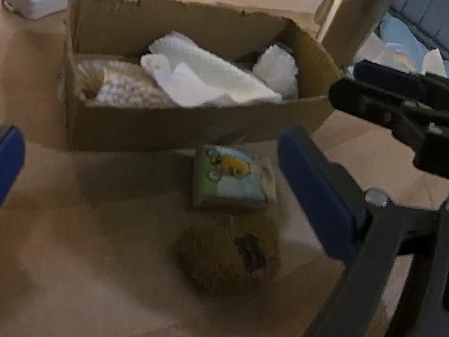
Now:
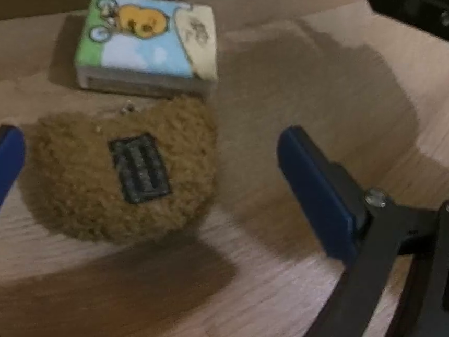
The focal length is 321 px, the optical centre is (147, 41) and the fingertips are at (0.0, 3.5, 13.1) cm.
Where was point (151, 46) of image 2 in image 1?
[243, 183]
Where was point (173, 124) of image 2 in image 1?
[261, 228]
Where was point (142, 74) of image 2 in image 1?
[239, 200]
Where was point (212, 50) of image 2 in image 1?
[274, 185]
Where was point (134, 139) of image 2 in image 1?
[245, 237]
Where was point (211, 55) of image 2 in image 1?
[273, 187]
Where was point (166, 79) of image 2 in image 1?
[249, 202]
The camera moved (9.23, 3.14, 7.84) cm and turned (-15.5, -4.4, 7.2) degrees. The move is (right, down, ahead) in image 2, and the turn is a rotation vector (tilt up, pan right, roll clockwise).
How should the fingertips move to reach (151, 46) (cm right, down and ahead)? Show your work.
Match in image 1: (243, 183)
Lens distortion: too large to triangulate
Depth ~ 14.2 cm
Right of the camera = (x - centre x) * depth / focal length = (151 - 147) * 14.2 / 321 = 0.2 cm
Down from the camera = (y - centre y) * depth / focal length = (46 - 41) * 14.2 / 321 = 0.2 cm
Offset = (right, down, depth) - fingertips = (0.2, 0.2, 14.2) - (0.0, 3.5, 13.1) = (0.2, -3.3, 1.1) cm
Between the fingers? no
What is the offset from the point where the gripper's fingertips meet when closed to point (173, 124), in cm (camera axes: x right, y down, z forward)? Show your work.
Match in image 1: (261, 228)
Lens distortion: too large to triangulate
Depth ~ 11.6 cm
Right of the camera = (x - centre x) * depth / focal length = (173 - 147) * 11.6 / 321 = 0.9 cm
Down from the camera = (y - centre y) * depth / focal length = (124 - 41) * 11.6 / 321 = 3.0 cm
Offset = (right, down, depth) - fingertips = (0.9, 3.0, 11.6) - (0.0, 3.5, 13.1) = (0.9, -0.5, -1.5) cm
Between the fingers? yes
